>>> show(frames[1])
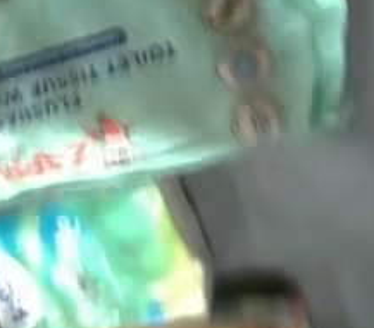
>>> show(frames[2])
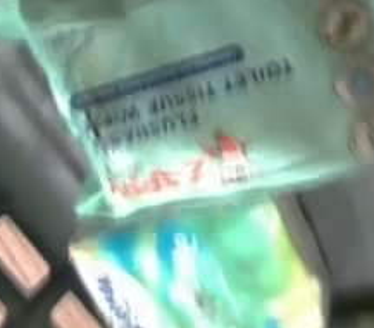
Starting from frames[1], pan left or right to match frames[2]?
Left.
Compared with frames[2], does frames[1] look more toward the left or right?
Right.
